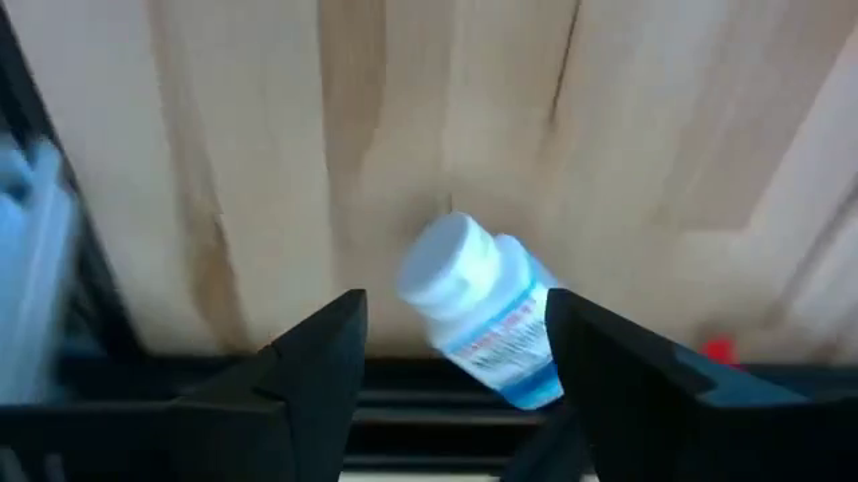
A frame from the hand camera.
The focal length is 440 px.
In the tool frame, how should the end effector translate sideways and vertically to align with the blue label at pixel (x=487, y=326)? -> 11 mm right / 28 mm down.
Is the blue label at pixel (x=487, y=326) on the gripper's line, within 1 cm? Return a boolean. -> False
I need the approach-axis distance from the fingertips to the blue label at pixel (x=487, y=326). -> 39 mm.
